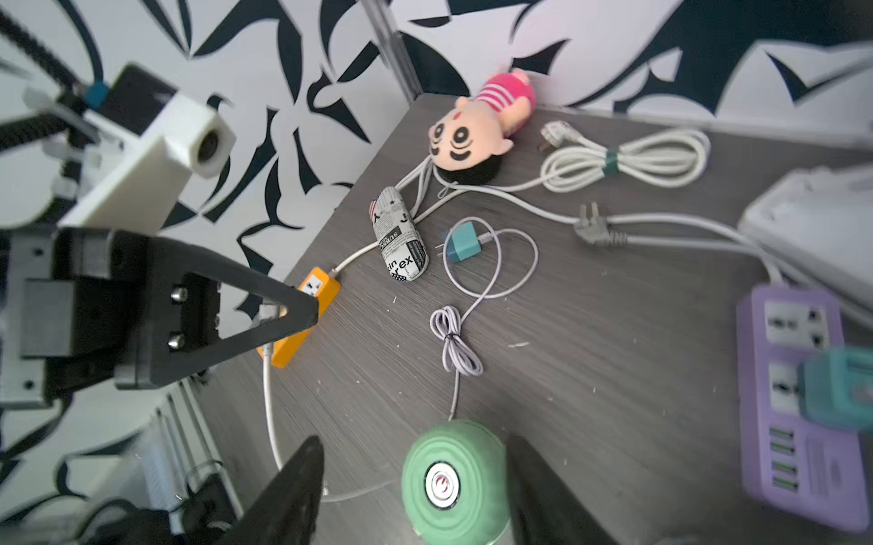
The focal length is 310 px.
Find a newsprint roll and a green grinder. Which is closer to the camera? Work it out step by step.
Newsprint roll: pixel (398, 235), depth ≈ 44.8 cm
Green grinder: pixel (451, 476), depth ≈ 22.6 cm
Comparison: 22.6 < 44.8
Closer to the camera: green grinder
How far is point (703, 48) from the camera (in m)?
0.350
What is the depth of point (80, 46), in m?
0.356
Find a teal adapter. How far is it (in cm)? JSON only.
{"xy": [460, 242], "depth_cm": 41.5}
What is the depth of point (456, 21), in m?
0.504
